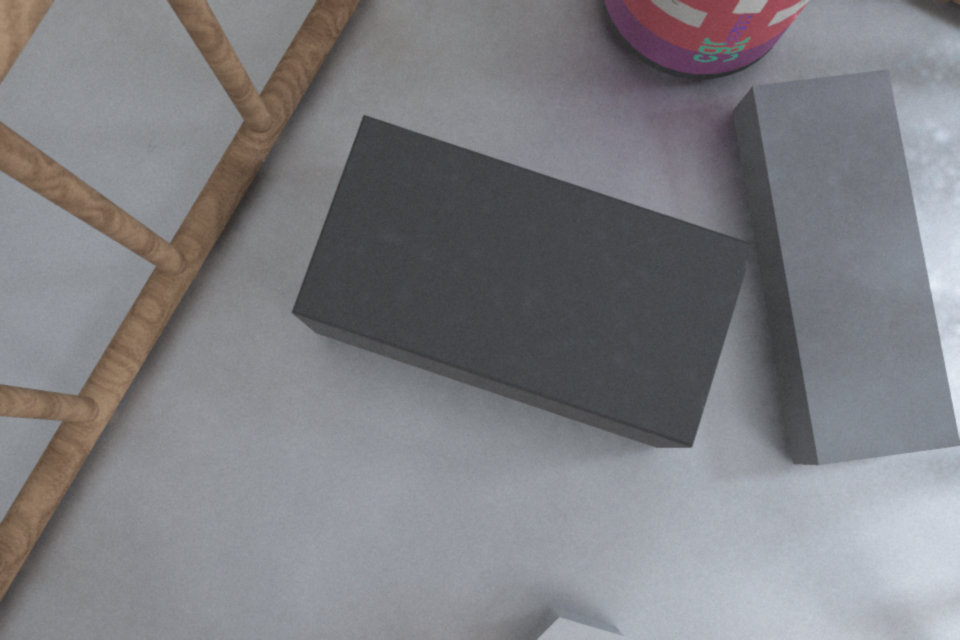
Along the optical axis, point (446,441) is offset behind the box at pixel (523,285) by 40 mm.
Along the optical axis, point (296,251) is offset behind point (362,156) by 43 mm.
The camera sees the block at pixel (843,270) at a depth of 283 mm.
Point (718,317) and the box at pixel (523,285) are 50 mm apart.
The block at pixel (843,270) and point (16,570) are 246 mm apart.
The 3D distance between point (169,441) and point (296,251) comes to 67 mm.
The distance between the lens and point (169,441) is 293 mm.
